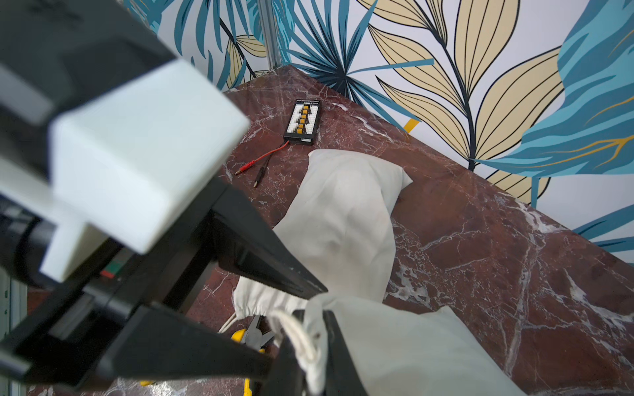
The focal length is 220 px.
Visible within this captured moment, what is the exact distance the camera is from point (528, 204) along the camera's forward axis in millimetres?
399

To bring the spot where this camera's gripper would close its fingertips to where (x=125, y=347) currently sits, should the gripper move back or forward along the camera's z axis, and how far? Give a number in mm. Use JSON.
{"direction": "back", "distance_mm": 21}

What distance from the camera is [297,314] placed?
0.292 ft

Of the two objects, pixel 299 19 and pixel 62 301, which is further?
pixel 299 19

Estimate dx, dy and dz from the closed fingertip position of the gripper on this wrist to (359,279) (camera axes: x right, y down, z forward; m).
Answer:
(0.058, 0.046, 0.177)

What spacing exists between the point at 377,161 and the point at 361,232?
0.397 ft

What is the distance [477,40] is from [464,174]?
0.208 meters

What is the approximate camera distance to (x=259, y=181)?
1.457 feet

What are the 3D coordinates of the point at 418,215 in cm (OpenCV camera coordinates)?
(18.3, 3.4, 38.3)

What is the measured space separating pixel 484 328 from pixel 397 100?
1.359 feet

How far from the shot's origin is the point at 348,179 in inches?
11.97

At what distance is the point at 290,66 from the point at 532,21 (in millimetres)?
593

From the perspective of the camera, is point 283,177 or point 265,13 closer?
point 283,177

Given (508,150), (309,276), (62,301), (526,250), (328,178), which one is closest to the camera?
(62,301)

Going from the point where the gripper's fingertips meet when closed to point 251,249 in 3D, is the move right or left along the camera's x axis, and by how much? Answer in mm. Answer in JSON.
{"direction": "left", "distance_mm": 33}

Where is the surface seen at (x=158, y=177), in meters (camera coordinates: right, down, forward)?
(-0.031, -0.003, 0.045)

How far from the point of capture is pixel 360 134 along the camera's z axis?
0.513 metres

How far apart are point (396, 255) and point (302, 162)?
0.820ft

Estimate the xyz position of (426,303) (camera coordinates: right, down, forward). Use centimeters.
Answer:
(15.7, 13.9, 30.4)

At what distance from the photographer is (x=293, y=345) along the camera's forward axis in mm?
72

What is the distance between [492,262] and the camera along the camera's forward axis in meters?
0.331

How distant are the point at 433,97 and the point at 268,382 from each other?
501 millimetres

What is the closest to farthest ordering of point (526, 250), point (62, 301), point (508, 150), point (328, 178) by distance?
point (62, 301)
point (328, 178)
point (526, 250)
point (508, 150)

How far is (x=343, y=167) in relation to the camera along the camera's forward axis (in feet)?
1.059

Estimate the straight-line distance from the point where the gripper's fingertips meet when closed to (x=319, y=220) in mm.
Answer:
189

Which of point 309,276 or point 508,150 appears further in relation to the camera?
point 508,150

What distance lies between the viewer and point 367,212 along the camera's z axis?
0.282 meters
